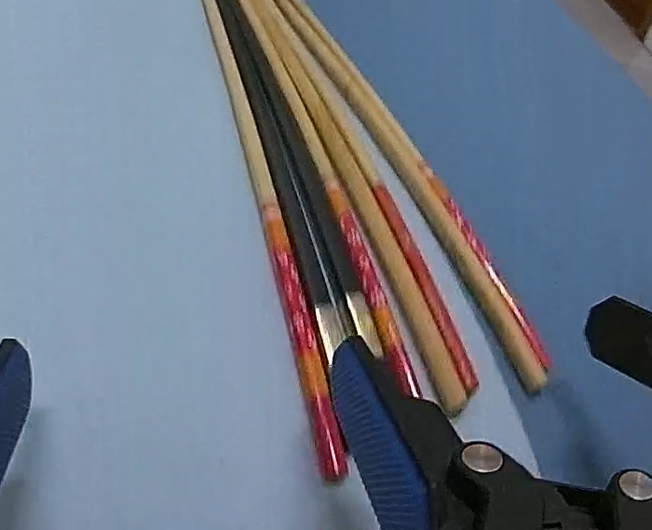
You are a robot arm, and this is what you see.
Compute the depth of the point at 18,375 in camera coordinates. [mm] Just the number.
105

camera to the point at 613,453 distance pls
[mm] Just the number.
170

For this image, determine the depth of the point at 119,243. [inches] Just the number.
6.4

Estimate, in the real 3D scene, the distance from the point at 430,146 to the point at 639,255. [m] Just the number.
0.113

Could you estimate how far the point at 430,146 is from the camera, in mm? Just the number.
233

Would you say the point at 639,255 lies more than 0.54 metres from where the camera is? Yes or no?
No.

